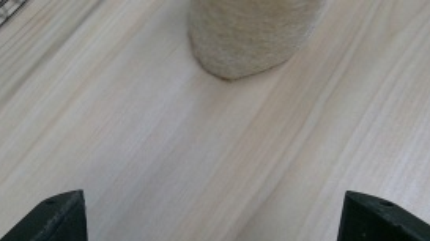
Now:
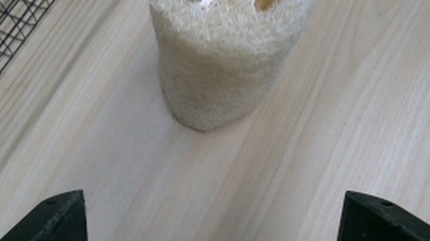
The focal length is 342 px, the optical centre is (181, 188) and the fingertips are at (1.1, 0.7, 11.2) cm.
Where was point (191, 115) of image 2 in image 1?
[218, 59]
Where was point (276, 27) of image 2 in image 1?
out of view
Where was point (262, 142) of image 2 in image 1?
[288, 98]
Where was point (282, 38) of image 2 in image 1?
out of view
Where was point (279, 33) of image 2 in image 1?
out of view
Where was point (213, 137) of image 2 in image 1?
[237, 87]
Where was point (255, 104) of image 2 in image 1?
[287, 53]
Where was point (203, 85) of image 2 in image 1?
[238, 13]
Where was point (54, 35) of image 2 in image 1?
out of view
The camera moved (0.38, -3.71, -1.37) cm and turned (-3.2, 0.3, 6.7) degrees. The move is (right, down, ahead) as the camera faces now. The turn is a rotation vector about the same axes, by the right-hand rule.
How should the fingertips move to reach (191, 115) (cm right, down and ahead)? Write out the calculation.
Same point in image 1: (218, 59)
Lens distortion: small
With the camera's turn undone = (218, 59) rotated by (3.2, -0.3, -6.7) degrees = (200, 33)
Parallax in y = 33 - 115 = -82 px
Pixels from centre = 33 - 188 = -155 px
Depth = (focal length · move down - pixels from centre · move ahead) / parallax = (342 · (-3.71) - (-155) · (-1.37)) / (-82) = (-1268.82 - 212.35) / (-82) = -1481.17 / (-82) = 18.1 cm
Right of the camera = (x - centre x) · depth / focal length = (191 - 181) · 18.1 / 342 = 0.5 cm
Down from the camera = (y - centre y) · depth / focal length = (115 - 188) · 18.1 / 342 = -3.9 cm
From the fingertips = (right, down, depth) - fingertips = (0.5, -3.9, 18.1) - (1.1, 0.7, 11.2) = (-0.6, -4.6, 6.9) cm
If I closed now, would that point be between the fingertips? no
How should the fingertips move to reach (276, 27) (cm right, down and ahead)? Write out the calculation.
Same point in image 1: out of view, so can't triangulate
Depth by eye ≈ 11.8 cm
Right of the camera = (x - centre x) · depth / focal length = (276 - 181) · 11.8 / 342 = 3.3 cm
Down from the camera = (y - centre y) · depth / focal length = (27 - 188) · 11.8 / 342 = -5.6 cm
From the fingertips = (right, down, depth) - fingertips = (3.3, -5.6, 11.8) - (1.1, 0.7, 11.2) = (2.2, -6.3, 0.6) cm
If I closed now, would that point be between the fingertips? no
